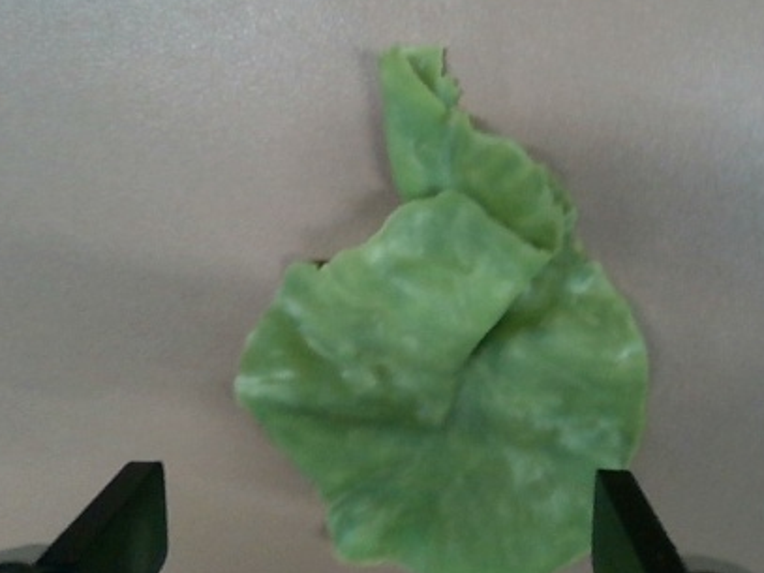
Along the gripper's axis, how far is the crinkled green leaf at (447, 374) ahead of the jaws?
=> 31 mm
Left or right of the gripper: the crinkled green leaf at (447, 374)?
=> Right
